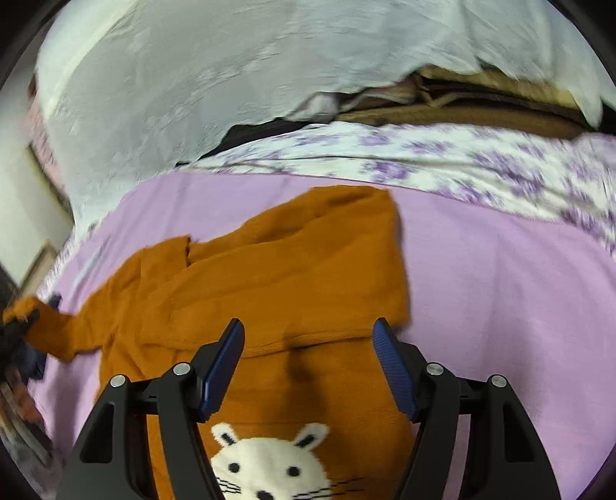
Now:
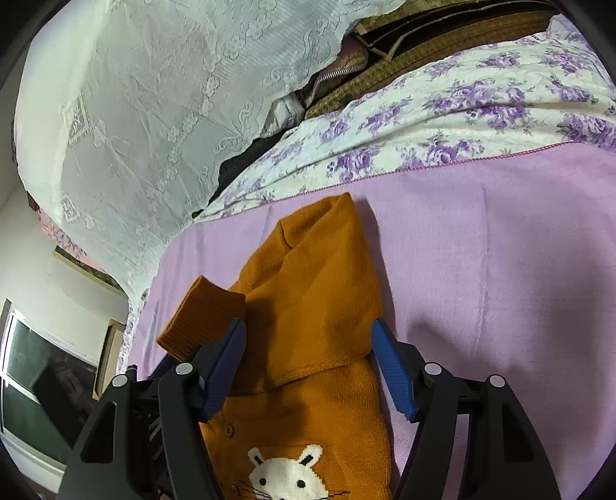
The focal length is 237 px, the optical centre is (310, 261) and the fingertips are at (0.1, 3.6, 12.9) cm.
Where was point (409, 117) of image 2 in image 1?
[453, 157]
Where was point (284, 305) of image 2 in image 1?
[293, 269]
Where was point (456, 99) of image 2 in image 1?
[493, 161]
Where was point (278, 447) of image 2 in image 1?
[265, 425]
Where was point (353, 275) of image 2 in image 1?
[383, 258]
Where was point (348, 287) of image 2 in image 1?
[376, 268]
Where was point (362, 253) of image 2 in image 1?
[391, 244]
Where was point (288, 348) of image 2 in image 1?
[292, 314]
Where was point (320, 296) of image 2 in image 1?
[342, 269]
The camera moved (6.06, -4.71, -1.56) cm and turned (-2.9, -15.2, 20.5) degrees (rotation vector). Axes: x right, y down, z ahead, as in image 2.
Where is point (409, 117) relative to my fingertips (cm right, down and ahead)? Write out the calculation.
Match in image 1: (453, 157)
Lens distortion: too large to triangulate
Depth ≈ 17.5 cm
Right of the camera ≈ 9.1 cm
Down from the camera ≈ -13.2 cm
From the fingertips = (right, down, depth) - fingertips = (9.1, -13.2, 17.5) - (0.1, 3.6, 12.9) = (9.0, -16.8, 4.6) cm
If I closed now, would that point be between the fingertips? no
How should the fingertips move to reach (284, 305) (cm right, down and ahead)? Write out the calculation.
Match in image 1: (293, 269)
Lens distortion: small
Without the rotation = (293, 269) rotated by (2.9, 15.2, -20.5) degrees = (357, 251)
Parallax in x = 357 - 284 = 73 px
Pixels from centre = 357 - 310 = 47 px
Depth = (focal length * move right - pixels from centre * move ahead) / parallax = (237 * 6.06 - 47 * (-1.56)) / 73 = (1436.22 - (-73.32)) / 73 = 1509.54 / 73 = 20.7 cm
Right of the camera = (x - centre x) * depth / focal length = (284 - 310) * 20.7 / 237 = -2.3 cm
Down from the camera = (y - centre y) * depth / focal length = (305 - 261) * 20.7 / 237 = 3.8 cm
From the fingertips = (right, down, depth) - fingertips = (-2.3, 3.8, 20.7) - (0.1, 3.6, 12.9) = (-2.4, 0.2, 7.8) cm
If I closed now, would that point be between the fingertips? no
